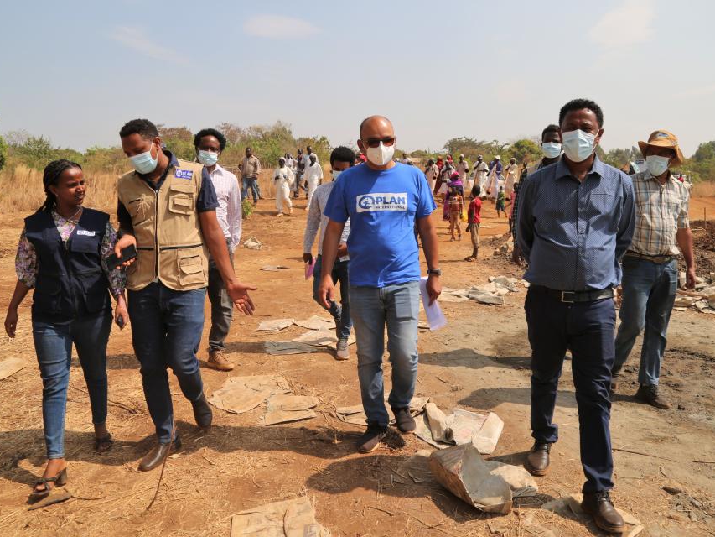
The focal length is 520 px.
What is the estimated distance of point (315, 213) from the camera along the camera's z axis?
4.99 meters

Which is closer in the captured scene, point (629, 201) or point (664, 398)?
point (629, 201)

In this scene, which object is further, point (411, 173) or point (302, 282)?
point (302, 282)

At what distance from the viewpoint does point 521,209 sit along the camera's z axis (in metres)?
3.08

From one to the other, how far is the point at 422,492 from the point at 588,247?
5.49 ft

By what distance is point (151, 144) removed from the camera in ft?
10.4

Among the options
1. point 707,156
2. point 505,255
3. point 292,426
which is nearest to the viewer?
point 292,426

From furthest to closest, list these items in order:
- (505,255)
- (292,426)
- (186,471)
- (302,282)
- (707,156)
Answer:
(707,156)
(505,255)
(302,282)
(292,426)
(186,471)

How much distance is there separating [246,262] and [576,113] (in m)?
8.89

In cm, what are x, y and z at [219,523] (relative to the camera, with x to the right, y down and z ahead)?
(-74, 137, 278)

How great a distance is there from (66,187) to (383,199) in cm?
191

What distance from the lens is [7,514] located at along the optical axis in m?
2.87

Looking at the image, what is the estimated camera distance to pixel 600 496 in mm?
2682

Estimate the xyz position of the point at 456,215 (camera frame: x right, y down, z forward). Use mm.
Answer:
(2574, -1384, 13376)

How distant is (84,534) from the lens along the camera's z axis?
8.90 feet

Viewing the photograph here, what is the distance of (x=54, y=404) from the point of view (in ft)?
10.1

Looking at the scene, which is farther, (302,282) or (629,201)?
(302,282)

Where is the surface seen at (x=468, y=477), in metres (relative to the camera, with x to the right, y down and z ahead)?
(0.62, 1.16, 2.86)

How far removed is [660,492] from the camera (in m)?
3.01

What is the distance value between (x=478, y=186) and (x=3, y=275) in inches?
360

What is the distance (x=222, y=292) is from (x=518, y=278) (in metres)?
6.06

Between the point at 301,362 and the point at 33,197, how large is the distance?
14.5 meters

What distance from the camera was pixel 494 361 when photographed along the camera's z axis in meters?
5.32
